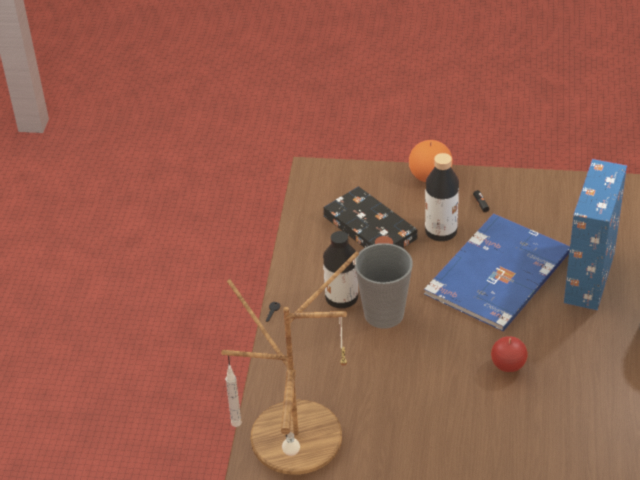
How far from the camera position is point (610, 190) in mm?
2398

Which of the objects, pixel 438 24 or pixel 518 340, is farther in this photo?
pixel 438 24

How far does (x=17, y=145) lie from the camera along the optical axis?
404.2 cm

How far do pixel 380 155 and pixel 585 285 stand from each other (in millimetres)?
1552

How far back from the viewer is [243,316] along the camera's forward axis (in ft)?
11.556

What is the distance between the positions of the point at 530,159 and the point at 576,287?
1483 millimetres

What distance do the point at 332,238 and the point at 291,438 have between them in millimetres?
445

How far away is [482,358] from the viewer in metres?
2.415

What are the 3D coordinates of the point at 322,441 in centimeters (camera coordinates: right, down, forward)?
(0.4, 32.0, 228.2)

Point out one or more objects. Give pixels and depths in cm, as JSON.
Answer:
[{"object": "box", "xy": [368, 219], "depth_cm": 264.0}, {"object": "marker", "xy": [233, 398], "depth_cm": 218.7}]

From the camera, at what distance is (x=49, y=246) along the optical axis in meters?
3.733

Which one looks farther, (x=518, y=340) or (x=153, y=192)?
(x=153, y=192)

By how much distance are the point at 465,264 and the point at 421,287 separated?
9.2 cm

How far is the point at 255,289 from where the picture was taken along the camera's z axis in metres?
3.589

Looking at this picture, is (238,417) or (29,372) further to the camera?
(29,372)

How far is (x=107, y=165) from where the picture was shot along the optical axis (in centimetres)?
396.3

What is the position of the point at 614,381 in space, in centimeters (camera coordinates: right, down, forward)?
(48.6, 23.3, 236.7)

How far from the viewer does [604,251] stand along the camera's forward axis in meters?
2.388
